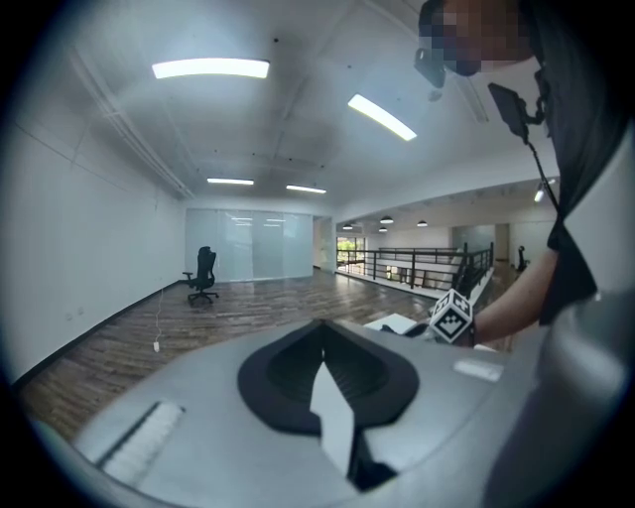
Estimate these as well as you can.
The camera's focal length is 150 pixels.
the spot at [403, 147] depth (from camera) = 109.4 inches.
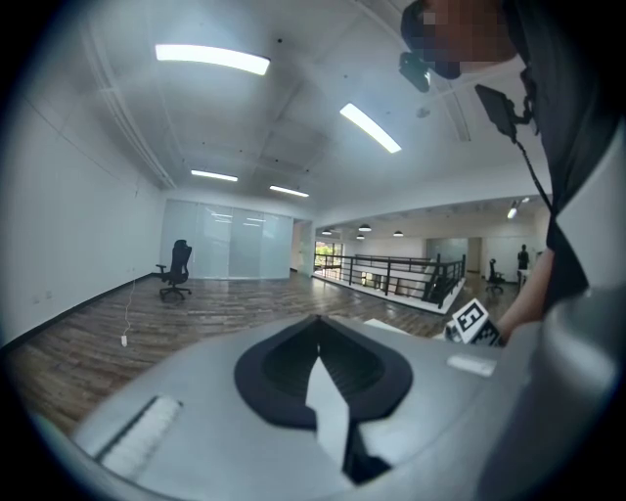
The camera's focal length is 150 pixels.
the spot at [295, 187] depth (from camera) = 199.9 inches.
